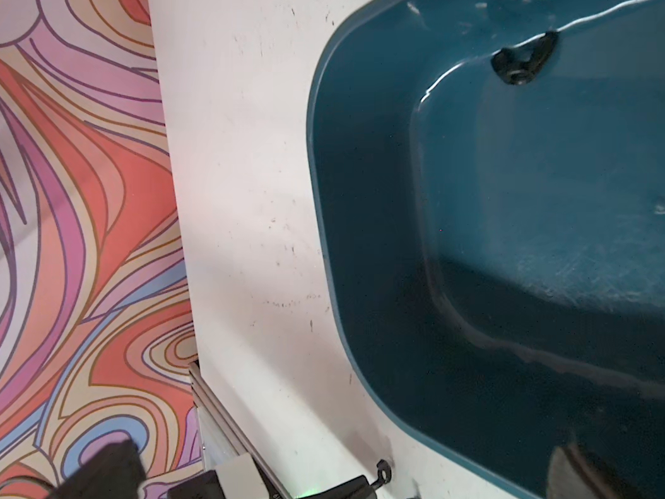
how far sideways is the glossy teal plastic tub seen at (653, 256) from the tool tip
Answer:
Right: 11.0 centimetres
Depth reading at the glossy teal plastic tub seen at (653, 256)?
Answer:
15.6 centimetres
